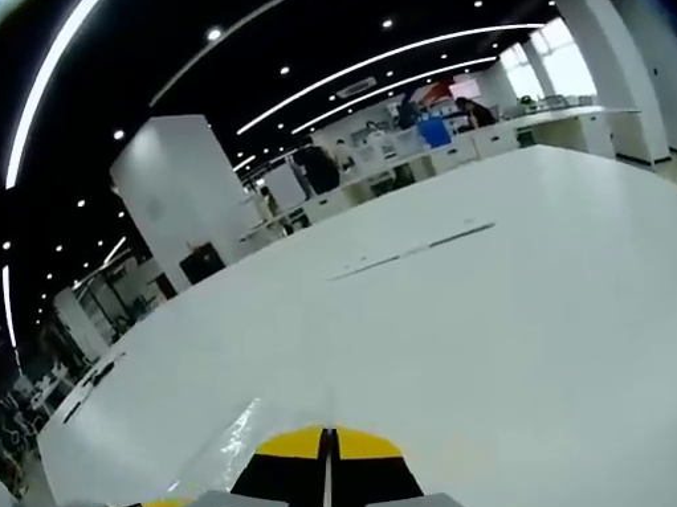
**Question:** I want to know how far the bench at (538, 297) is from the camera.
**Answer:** roughly 8.8 in

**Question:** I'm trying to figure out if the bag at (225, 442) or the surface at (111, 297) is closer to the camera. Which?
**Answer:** the bag at (225, 442)

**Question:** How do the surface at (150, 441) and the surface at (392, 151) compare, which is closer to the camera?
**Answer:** the surface at (150, 441)

